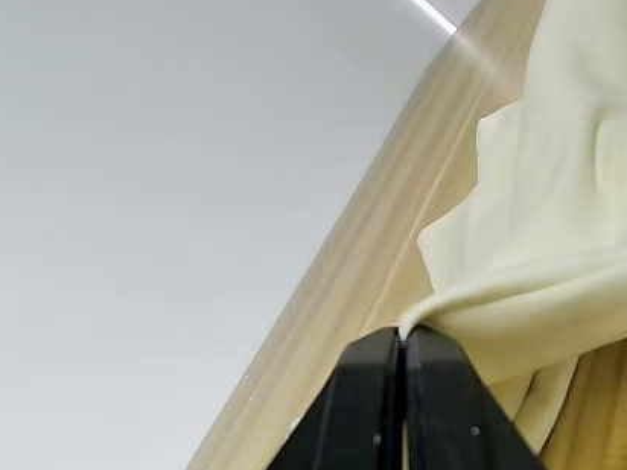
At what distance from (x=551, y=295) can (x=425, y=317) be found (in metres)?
0.03

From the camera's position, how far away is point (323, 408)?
6.7 centimetres

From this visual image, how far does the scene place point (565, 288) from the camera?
10.1 cm

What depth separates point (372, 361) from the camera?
0.07 metres

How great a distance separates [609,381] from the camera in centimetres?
13.5

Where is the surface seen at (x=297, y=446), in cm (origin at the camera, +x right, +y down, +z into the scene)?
(-0.2, 2.9, 6.2)

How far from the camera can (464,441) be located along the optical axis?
0.186 ft

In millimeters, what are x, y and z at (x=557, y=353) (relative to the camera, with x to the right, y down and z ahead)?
(65, 31, 112)

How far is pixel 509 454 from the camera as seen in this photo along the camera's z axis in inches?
2.19

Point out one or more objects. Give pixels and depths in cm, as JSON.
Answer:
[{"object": "T-shirt", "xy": [582, 222], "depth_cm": 15.1}]

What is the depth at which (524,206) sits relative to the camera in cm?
17.9

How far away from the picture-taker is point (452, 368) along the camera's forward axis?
6.9cm
